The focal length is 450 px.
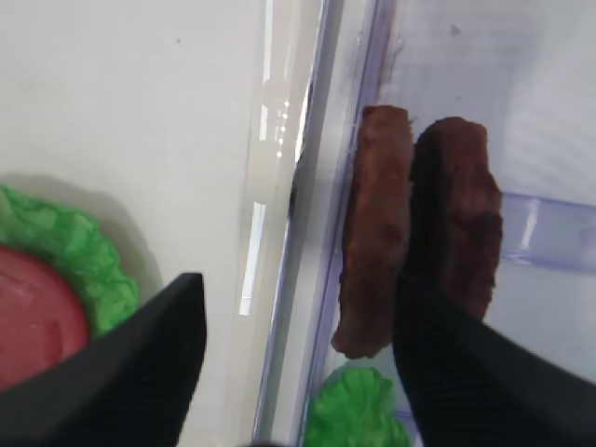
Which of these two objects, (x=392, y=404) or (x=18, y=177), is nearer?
(x=392, y=404)

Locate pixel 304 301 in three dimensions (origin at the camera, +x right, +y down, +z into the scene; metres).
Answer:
(0.002, 0.048, 0.235)

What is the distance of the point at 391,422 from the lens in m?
0.188

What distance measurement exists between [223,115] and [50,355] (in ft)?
0.444

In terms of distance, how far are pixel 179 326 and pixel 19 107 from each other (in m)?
0.174

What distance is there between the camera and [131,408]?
0.073 meters

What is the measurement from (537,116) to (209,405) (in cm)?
22.1

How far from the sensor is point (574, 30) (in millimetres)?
201

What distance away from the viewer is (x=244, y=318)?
0.235 metres

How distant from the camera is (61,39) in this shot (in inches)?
8.17

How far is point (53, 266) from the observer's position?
209 mm

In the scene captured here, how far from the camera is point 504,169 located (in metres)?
0.216

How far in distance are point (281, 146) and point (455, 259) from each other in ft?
0.361

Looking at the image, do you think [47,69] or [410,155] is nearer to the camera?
[410,155]

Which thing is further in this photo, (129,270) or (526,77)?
(129,270)

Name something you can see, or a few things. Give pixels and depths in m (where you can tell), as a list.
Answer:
- tray [271, 187]: 0.219 m
- meat patties [413, 224]

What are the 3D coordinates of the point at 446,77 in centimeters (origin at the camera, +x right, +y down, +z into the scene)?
(6.6, -5.9, 20.7)

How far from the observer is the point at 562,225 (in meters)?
0.221
